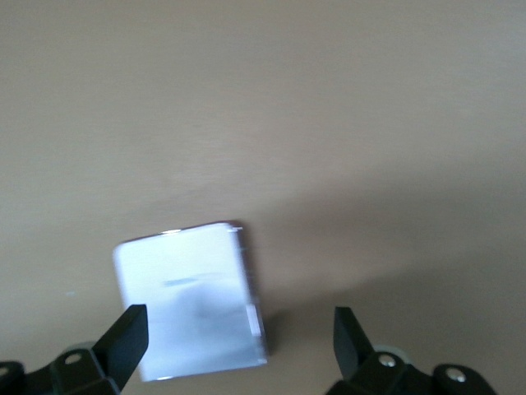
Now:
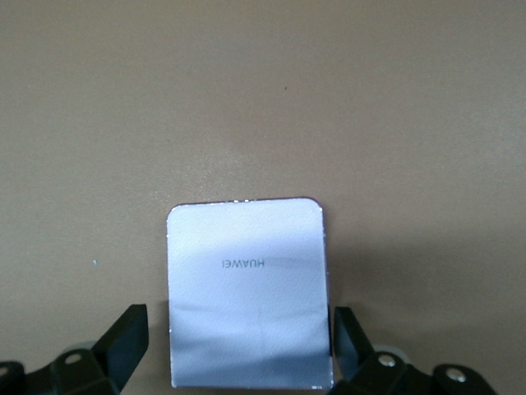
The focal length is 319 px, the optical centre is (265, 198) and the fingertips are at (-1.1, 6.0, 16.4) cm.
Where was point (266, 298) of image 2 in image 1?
[202, 306]
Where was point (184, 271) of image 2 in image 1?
[136, 294]
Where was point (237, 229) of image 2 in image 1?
[170, 255]
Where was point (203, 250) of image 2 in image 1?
[147, 276]
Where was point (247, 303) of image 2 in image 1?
[189, 311]
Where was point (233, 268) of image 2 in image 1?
[173, 287]
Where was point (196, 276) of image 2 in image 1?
[146, 297]
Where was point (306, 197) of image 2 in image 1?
[221, 222]
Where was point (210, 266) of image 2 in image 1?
[155, 287]
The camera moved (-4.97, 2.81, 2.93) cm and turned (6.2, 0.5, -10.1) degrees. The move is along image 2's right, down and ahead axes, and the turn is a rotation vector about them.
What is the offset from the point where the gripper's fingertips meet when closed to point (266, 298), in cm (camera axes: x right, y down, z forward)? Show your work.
Same point in image 1: (202, 306)
Lens distortion: small
Without the rotation = (202, 306) rotated by (-6.2, -0.5, 10.1) degrees = (174, 332)
Shift in x = 174 − 266 = -92 px
Pixels from centre = 174 − 265 = -91 px
Depth = (focal length × move right − pixels from centre × move ahead) / shift = (319 × (-4.97) − (-91) × 2.93) / (-92) = (-1585.43 − (-266.63)) / (-92) = -1318.8 / (-92) = 14.3 cm
Right of the camera = (x − centre x) × depth / focal length = (266 − 265) × 14.3 / 319 = 0.0 cm
Down from the camera = (y − centre y) × depth / focal length = (298 − 198) × 14.3 / 319 = 4.5 cm
Offset = (right, down, depth) − fingertips = (0.0, 4.5, 14.3) − (-1.1, 6.0, 16.4) = (1.1, -1.5, -2.1) cm
Between the fingers? maybe
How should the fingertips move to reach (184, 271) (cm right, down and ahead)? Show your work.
Same point in image 1: (136, 294)
Lens distortion: small
Without the rotation = (136, 294) rotated by (-6.2, -0.5, 10.1) degrees = (110, 308)
Shift in x = 110 − 184 = -74 px
Pixels from centre = 110 − 265 = -155 px
Depth = (focal length × move right − pixels from centre × move ahead) / shift = (319 × (-4.97) − (-155) × 2.93) / (-74) = (-1585.43 − (-454.15)) / (-74) = -1131.28 / (-74) = 15.3 cm
Right of the camera = (x − centre x) × depth / focal length = (184 − 265) × 15.3 / 319 = -3.9 cm
Down from the camera = (y − centre y) × depth / focal length = (271 − 198) × 15.3 / 319 = 3.5 cm
Offset = (right, down, depth) − fingertips = (-3.9, 3.5, 15.3) − (-1.1, 6.0, 16.4) = (-2.8, -2.5, -1.1) cm
Between the fingers? no
